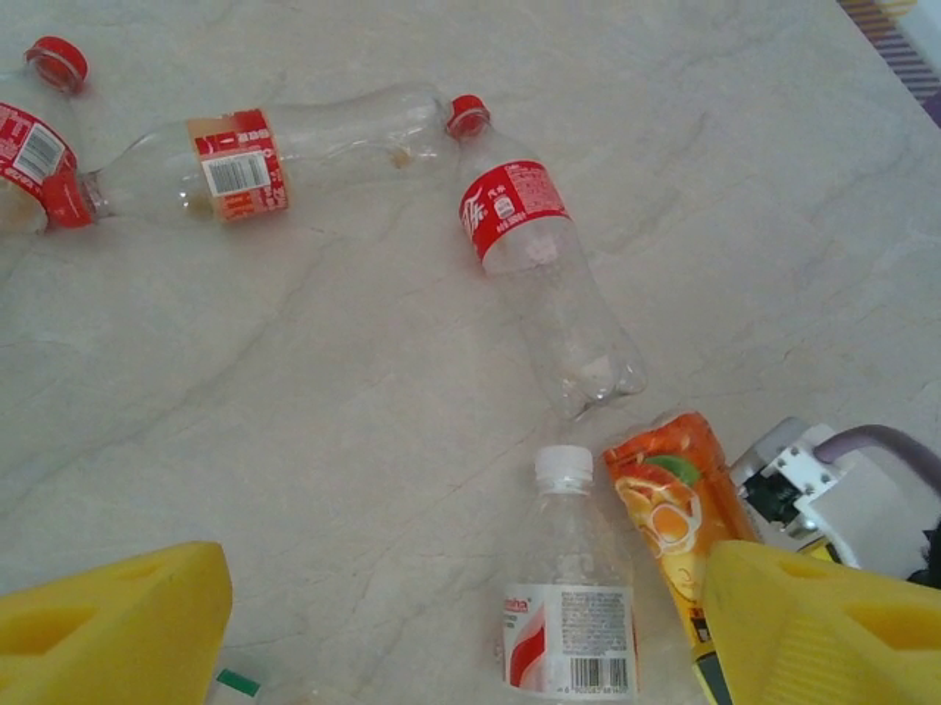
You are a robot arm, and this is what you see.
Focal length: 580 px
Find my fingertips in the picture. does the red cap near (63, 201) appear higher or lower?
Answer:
In the picture, the red cap near (63, 201) appears higher than the fingertips.
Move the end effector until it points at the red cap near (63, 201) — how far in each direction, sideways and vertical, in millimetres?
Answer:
Roughly 223 millimeters left and 9 millimeters up.
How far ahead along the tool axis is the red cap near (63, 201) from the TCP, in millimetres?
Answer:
Around 257 millimeters to go.
